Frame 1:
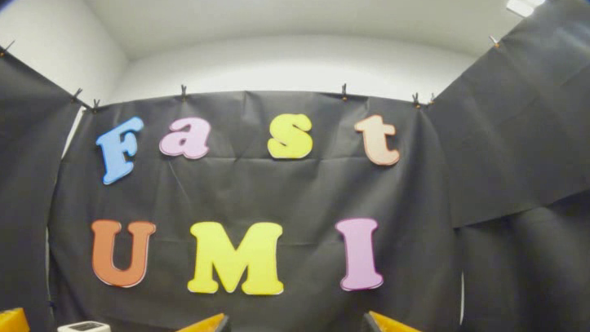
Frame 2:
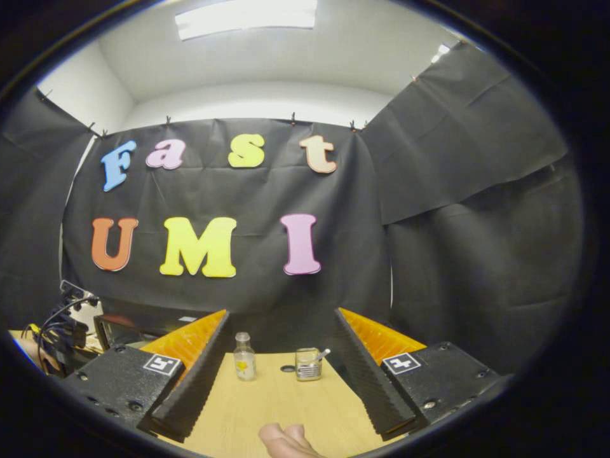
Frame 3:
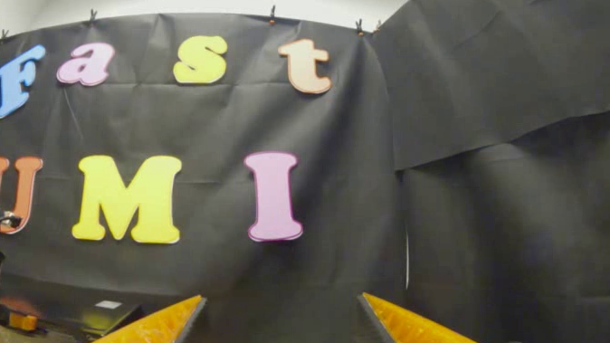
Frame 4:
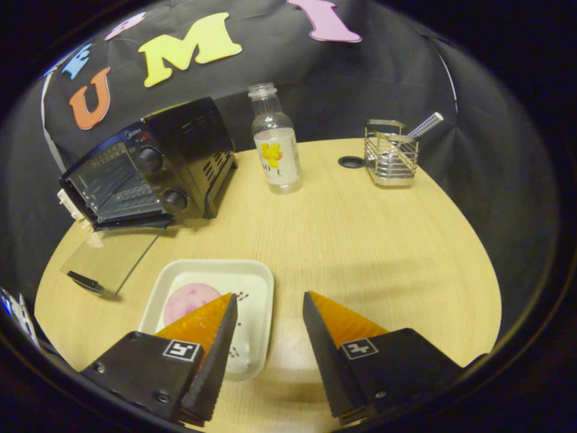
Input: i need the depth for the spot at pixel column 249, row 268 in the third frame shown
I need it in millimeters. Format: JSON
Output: {"answer_mm": 804}
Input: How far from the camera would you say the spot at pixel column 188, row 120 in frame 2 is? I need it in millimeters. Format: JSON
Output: {"answer_mm": 998}
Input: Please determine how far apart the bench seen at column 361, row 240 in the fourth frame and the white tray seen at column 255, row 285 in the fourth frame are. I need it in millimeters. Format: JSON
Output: {"answer_mm": 134}
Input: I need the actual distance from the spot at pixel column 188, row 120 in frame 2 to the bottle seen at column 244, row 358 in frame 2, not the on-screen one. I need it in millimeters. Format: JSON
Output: {"answer_mm": 1471}
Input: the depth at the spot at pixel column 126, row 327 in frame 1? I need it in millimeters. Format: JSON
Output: {"answer_mm": 666}
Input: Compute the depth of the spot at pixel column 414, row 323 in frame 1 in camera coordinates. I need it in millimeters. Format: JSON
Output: {"answer_mm": 762}
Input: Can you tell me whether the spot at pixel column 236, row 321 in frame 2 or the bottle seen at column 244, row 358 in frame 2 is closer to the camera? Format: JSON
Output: {"answer": "bottle seen at column 244, row 358 in frame 2"}
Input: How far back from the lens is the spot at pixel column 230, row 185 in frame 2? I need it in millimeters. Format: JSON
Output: {"answer_mm": 937}
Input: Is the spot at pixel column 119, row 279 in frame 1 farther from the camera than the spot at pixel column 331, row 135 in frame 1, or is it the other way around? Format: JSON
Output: {"answer": "spot at pixel column 331, row 135 in frame 1"}
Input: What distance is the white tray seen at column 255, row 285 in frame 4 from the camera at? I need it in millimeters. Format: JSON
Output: {"answer_mm": 191}
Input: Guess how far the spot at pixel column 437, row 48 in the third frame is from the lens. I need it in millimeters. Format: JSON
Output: {"answer_mm": 852}
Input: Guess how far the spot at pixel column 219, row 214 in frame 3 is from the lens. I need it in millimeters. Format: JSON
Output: {"answer_mm": 832}
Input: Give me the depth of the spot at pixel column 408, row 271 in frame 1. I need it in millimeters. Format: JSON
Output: {"answer_mm": 881}
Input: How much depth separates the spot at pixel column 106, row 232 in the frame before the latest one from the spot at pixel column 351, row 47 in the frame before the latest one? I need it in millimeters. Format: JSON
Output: {"answer_mm": 452}
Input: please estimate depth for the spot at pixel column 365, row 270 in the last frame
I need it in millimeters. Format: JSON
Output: {"answer_mm": 186}
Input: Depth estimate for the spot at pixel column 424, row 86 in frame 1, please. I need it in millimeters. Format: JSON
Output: {"answer_mm": 1877}
